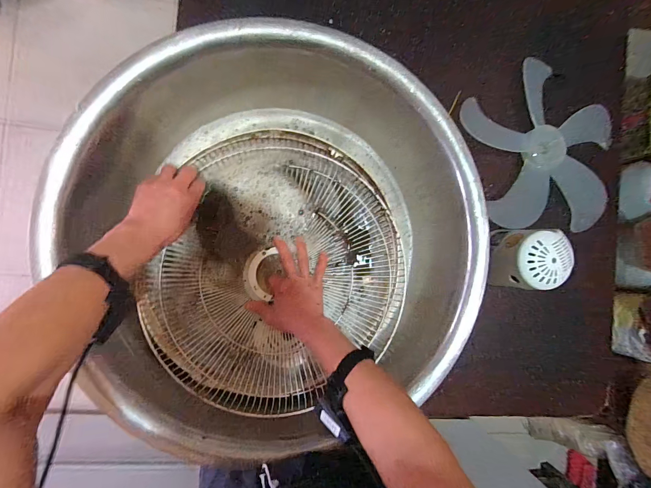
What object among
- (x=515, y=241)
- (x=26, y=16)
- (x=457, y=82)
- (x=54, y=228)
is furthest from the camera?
(x=26, y=16)

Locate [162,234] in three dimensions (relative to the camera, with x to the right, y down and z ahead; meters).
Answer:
(-0.229, -0.013, 0.443)

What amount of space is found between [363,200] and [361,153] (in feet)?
0.33

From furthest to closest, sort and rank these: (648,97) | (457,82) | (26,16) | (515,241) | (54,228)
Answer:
(26,16) > (648,97) > (457,82) > (515,241) > (54,228)

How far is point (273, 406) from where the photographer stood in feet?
1.64

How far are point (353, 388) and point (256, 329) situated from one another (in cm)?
23.4

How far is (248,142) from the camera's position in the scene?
1.874ft

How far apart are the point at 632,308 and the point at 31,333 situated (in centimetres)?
144.1

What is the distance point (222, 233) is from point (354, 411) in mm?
372

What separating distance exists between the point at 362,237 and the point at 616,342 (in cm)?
108.7

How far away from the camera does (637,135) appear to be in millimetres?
1117

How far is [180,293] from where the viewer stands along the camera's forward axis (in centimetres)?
55.5

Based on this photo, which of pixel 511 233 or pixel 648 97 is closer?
pixel 511 233

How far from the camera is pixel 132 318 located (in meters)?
0.52

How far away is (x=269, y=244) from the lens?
0.58 m

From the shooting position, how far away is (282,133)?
0.56 metres

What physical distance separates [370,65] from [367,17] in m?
0.27

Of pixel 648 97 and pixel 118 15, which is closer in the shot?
pixel 648 97

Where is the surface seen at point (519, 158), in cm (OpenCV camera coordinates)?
(40.0, -17.7, 64.8)

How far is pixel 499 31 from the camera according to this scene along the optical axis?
0.58m

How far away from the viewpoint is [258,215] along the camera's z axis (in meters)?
0.58

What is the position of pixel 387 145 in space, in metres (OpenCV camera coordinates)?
(0.118, -0.188, 0.599)

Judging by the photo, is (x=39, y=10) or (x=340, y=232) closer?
(x=340, y=232)
